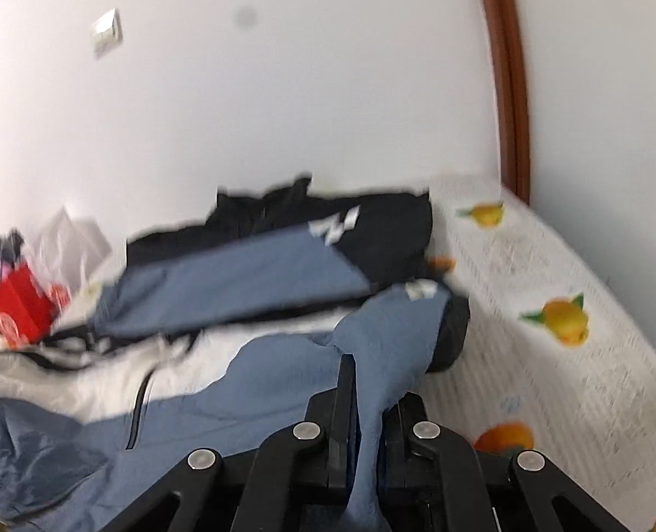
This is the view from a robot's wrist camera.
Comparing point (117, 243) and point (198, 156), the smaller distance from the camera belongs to point (198, 156).
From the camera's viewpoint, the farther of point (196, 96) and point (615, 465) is point (196, 96).
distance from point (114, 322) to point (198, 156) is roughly 391mm
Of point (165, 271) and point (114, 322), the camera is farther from point (165, 271).
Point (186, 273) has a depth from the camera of 486mm.
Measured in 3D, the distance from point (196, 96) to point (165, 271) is 362mm.
